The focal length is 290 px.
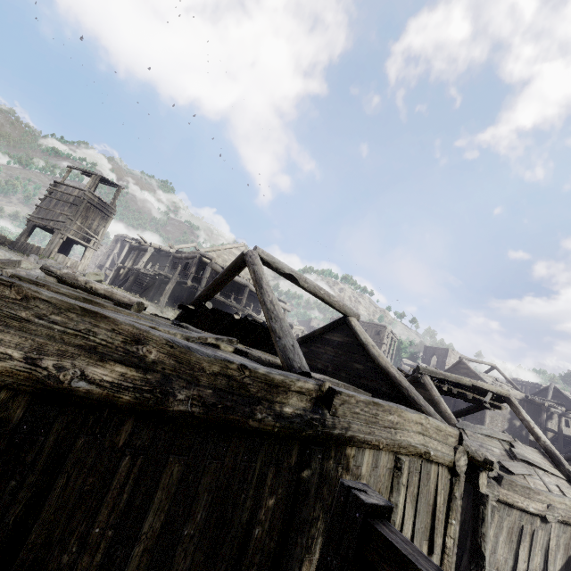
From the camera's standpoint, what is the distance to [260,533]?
3.75 meters

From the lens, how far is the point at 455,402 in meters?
37.7

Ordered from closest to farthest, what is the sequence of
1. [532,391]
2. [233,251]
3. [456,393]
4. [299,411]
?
1. [299,411]
2. [456,393]
3. [233,251]
4. [532,391]

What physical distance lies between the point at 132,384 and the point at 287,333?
321 centimetres

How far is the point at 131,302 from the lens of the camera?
326 inches

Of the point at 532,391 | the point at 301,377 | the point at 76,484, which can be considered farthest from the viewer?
the point at 532,391

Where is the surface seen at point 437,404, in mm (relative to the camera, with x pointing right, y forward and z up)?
(7039, 13211, -5511)

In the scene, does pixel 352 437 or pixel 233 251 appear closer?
pixel 352 437

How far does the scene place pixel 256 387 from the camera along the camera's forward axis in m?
3.83

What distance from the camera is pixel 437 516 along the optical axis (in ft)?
19.9

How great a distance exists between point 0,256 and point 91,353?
18317 mm

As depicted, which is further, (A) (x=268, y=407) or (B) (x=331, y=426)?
(B) (x=331, y=426)

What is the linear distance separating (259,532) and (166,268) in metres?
21.5

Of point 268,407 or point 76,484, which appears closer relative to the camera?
point 76,484

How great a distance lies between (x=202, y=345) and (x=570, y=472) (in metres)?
16.0

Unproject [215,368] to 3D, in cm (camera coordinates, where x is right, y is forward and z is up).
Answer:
(-86, 353, -103)

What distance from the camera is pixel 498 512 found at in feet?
32.5

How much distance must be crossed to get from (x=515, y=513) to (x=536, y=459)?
9.67 ft

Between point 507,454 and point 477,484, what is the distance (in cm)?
547

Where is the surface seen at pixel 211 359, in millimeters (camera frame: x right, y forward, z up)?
(-904, 3508, -915)

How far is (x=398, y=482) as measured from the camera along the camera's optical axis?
5348 millimetres

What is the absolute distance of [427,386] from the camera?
1411 centimetres

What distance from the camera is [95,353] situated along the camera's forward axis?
282cm
